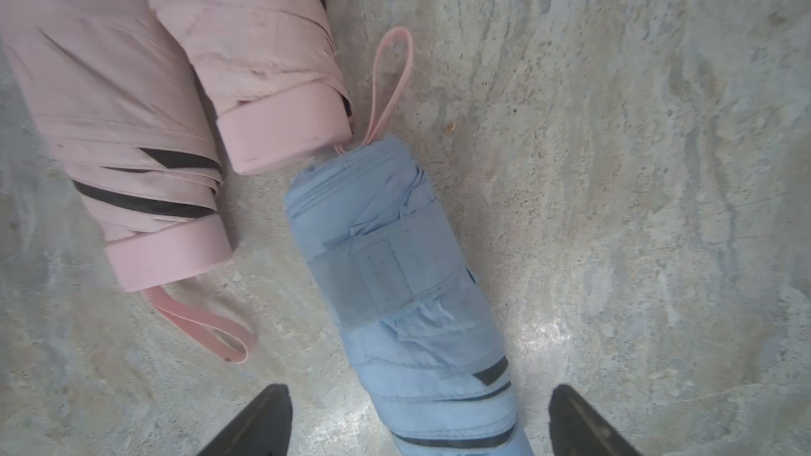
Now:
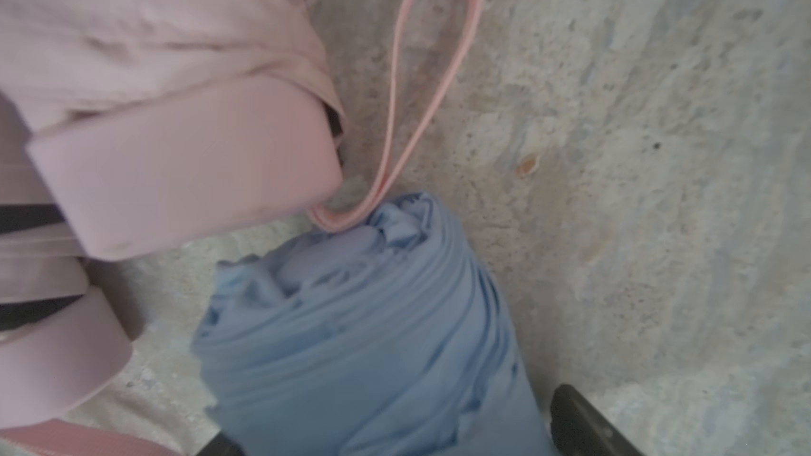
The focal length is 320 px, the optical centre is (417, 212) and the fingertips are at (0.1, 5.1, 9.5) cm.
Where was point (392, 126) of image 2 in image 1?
[375, 108]
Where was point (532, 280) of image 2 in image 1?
[461, 193]
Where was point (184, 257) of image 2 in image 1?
[265, 195]
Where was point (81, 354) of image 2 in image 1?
[214, 240]
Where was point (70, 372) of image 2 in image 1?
[207, 249]
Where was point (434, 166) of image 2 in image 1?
[400, 132]
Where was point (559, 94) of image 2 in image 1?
[460, 89]
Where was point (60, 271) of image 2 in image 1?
[207, 195]
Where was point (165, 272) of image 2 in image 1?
[254, 206]
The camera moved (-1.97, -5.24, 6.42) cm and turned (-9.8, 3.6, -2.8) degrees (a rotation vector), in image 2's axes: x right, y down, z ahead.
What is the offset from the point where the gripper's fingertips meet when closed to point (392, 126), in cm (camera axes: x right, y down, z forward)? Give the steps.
Match in image 1: (375, 108)
Lens distortion: small, but non-square pixels can throw off triangulation
Depth ≈ 8.1 cm
Right of the camera ≈ -0.6 cm
Down from the camera ≈ -2.0 cm
Offset = (right, down, depth) - fingertips = (-0.6, -2.0, 8.1) - (0.1, 5.1, 9.5) = (-0.7, -7.1, -1.4) cm
Is that point where the fingertips would close? no
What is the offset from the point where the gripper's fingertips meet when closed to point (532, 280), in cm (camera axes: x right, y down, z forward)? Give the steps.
Match in image 1: (461, 193)
Lens distortion: small
Corrected for the turn = (461, 193) rotated by (9.8, -3.6, 2.8) degrees = (444, 139)
Parallax in y = 139 - 280 = -141 px
Pixels from centre = 139 - 212 = -73 px
Depth = (focal length × move down - pixels from centre × move ahead) / parallax = (320 × (-5.24) - (-73) × 6.42) / (-141) = (-1676.8 - (-468.66)) / (-141) = -1208.14 / (-141) = 8.6 cm
Right of the camera = (x - centre x) × depth / focal length = (532 - 417) × 8.6 / 320 = 3.1 cm
Down from the camera = (y - centre y) × depth / focal length = (280 - 212) × 8.6 / 320 = 1.8 cm
Offset = (right, down, depth) - fingertips = (3.1, 1.8, 8.6) - (0.1, 5.1, 9.5) = (3.0, -3.3, -0.9) cm
Is that point where the fingertips would close? no
